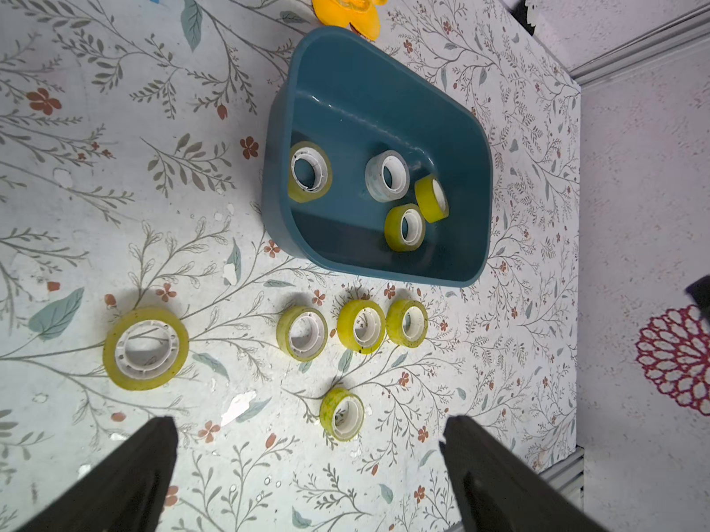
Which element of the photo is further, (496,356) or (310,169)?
(496,356)

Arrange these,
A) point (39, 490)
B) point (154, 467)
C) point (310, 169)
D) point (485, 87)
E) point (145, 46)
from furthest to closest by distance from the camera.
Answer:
1. point (485, 87)
2. point (310, 169)
3. point (145, 46)
4. point (39, 490)
5. point (154, 467)

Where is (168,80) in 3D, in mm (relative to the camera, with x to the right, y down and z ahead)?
(-138, -129, 204)

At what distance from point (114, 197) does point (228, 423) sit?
17.8cm

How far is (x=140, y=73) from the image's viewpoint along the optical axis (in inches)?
7.58

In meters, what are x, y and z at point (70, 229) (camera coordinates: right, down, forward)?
(-0.180, -0.022, 0.168)

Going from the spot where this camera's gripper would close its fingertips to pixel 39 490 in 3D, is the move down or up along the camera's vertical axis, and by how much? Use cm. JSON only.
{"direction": "down", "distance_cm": 7.4}

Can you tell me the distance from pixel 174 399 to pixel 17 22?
0.24 meters

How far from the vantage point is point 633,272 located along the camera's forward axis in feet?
2.19

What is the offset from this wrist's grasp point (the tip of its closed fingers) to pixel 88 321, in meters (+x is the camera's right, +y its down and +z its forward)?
(-0.160, -0.016, 0.078)

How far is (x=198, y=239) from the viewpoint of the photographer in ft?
0.71

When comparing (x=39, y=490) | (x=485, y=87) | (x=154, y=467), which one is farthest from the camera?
(x=485, y=87)

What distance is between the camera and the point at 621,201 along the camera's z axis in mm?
689

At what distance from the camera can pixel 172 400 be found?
0.20 metres

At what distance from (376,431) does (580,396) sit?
0.60 m

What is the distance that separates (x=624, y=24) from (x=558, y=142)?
0.730ft

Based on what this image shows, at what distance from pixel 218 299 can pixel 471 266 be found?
10.12 inches

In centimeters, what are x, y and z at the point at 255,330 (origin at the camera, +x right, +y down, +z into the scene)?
(-8.5, 5.2, 24.4)

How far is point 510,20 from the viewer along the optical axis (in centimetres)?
52.7

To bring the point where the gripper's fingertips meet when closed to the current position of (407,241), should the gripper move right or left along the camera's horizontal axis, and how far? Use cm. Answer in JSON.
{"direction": "right", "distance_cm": 6.7}

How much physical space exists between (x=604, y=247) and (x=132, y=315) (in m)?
0.85

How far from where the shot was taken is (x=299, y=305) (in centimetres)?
27.1

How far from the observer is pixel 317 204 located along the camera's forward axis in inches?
11.07

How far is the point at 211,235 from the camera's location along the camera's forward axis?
0.22 meters

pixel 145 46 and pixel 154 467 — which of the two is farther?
pixel 145 46

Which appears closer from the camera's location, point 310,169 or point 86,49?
point 86,49

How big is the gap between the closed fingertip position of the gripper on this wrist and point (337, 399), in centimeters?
19.6
